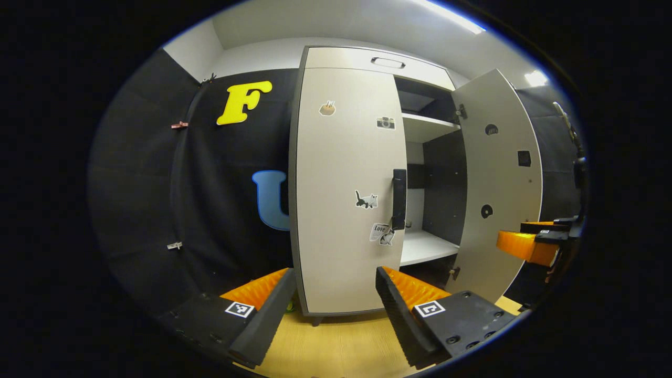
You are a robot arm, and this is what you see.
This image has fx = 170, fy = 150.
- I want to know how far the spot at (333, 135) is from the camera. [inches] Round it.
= 14
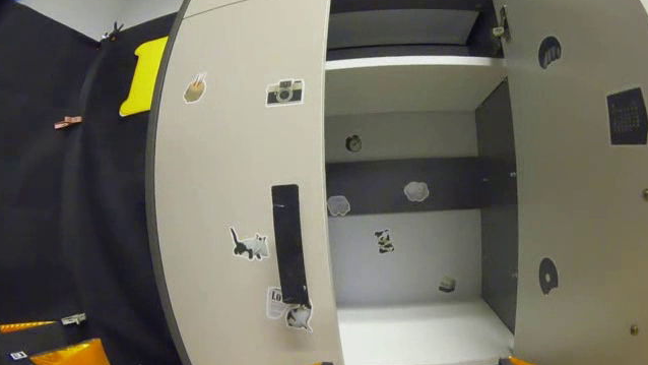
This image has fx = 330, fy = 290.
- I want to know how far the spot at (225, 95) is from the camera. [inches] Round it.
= 16
